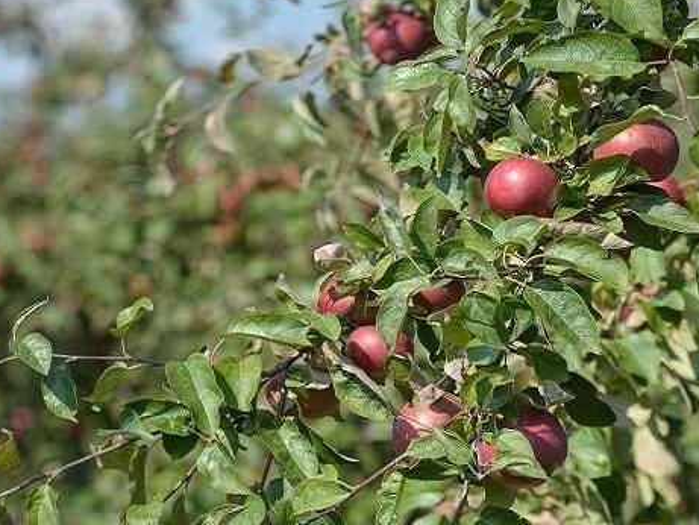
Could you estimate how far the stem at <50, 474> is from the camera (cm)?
170.4 centimetres.
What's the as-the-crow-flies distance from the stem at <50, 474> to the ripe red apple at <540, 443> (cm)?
42.5 centimetres.
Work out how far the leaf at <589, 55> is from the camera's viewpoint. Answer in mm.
1640 millimetres.
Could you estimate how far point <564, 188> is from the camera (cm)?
169.7 centimetres.
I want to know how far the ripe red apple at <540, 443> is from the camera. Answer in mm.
1693 millimetres.
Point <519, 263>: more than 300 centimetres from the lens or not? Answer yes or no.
No.
